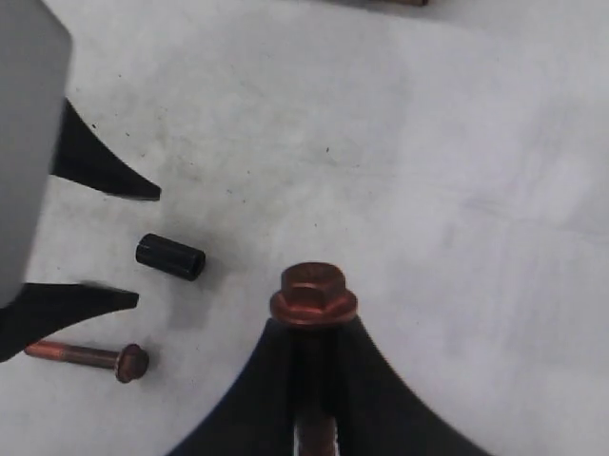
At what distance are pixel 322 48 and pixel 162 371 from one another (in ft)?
0.65

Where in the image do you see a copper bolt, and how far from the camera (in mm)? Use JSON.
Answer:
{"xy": [314, 294], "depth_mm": 100}

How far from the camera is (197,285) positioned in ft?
0.84

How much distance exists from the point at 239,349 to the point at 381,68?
171 mm

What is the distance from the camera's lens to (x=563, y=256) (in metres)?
0.23

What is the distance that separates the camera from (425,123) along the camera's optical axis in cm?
25.2

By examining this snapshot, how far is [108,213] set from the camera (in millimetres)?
268

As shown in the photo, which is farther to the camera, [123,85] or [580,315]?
[123,85]

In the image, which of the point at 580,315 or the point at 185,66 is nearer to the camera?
the point at 580,315

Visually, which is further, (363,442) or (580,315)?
(580,315)

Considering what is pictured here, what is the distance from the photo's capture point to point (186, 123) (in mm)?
271

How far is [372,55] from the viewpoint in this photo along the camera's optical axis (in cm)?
26.2

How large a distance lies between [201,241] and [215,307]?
37 millimetres

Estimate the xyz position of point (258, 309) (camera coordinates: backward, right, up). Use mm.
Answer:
(-249, -27, -54)

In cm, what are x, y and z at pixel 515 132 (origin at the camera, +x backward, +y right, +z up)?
(-24.5, 10.8, 3.9)

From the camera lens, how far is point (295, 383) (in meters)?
0.11

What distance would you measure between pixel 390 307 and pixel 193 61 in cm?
18.0

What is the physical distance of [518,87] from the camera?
0.25 meters
